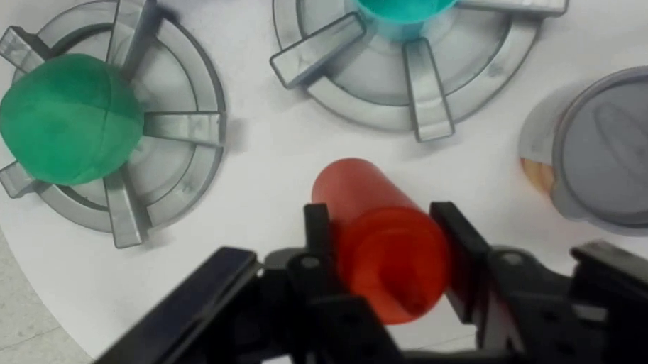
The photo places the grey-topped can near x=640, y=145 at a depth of 21 centimetres.
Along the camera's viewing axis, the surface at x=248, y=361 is 12 centimetres out.
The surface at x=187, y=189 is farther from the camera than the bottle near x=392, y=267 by 14 centimetres.
